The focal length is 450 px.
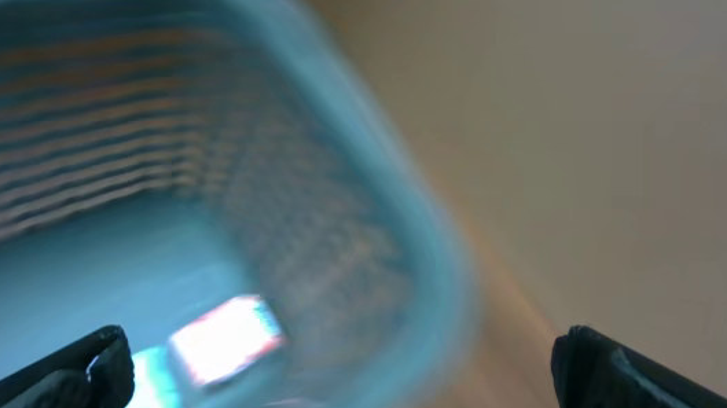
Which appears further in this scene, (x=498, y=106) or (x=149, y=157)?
(x=498, y=106)

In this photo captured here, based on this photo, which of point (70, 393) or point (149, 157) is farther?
point (149, 157)

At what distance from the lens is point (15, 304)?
380mm

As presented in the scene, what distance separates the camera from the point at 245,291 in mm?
457

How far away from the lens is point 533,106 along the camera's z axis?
1.719ft

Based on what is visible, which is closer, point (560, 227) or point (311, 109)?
point (311, 109)

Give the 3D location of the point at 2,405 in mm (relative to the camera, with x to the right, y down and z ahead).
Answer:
(-51, 28, 61)

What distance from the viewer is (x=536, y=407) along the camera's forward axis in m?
0.575

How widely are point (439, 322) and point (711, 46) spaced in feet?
1.172

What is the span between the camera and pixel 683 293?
493mm

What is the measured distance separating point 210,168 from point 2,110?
16.1 cm

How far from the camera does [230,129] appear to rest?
1.203ft

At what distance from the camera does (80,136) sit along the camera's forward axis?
345 mm

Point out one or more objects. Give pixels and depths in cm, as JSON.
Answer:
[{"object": "basket", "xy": [362, 206], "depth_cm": 29.1}]

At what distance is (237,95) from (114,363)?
0.925 ft

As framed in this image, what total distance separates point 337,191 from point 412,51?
0.378 meters

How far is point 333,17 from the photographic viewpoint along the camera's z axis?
69.1cm

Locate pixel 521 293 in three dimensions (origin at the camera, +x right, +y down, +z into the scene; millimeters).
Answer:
(228, 129, 656)
